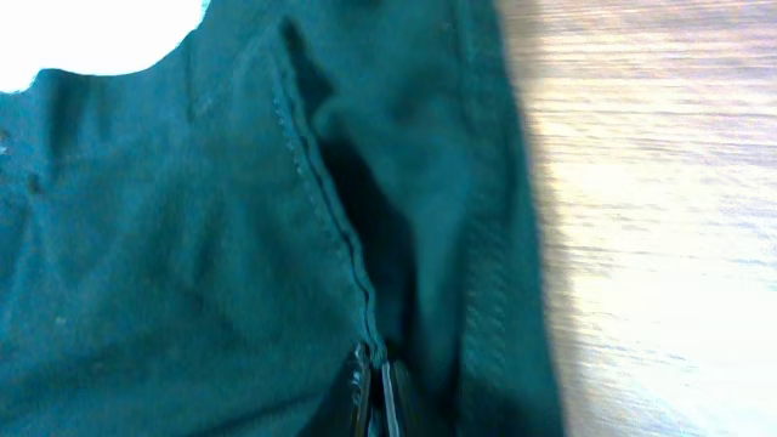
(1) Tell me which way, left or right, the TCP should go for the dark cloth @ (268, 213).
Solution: left
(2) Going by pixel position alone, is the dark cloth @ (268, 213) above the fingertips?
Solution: yes
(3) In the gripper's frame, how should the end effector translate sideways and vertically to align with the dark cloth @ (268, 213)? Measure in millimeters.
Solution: 37 millimeters left; 21 millimeters up
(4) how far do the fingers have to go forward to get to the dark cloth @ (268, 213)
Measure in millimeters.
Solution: 42 millimeters
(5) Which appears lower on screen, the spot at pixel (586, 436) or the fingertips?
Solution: the spot at pixel (586, 436)
